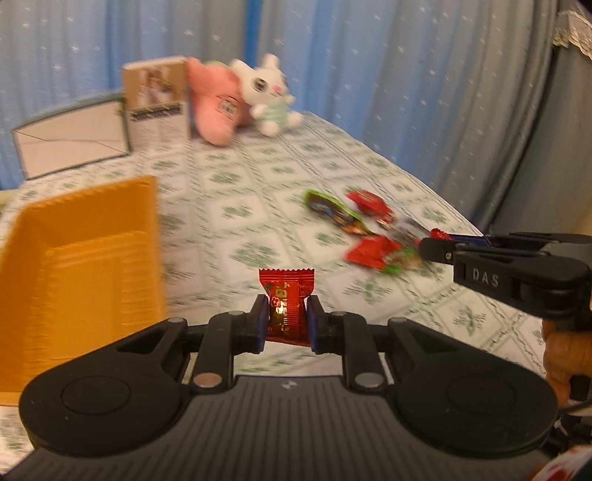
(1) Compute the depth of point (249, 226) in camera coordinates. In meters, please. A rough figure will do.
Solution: 0.35 metres
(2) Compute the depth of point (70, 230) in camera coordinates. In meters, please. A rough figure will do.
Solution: 0.28 metres
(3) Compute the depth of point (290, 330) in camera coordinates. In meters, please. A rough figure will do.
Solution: 0.13 metres
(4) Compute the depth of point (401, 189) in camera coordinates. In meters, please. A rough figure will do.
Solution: 0.47 metres
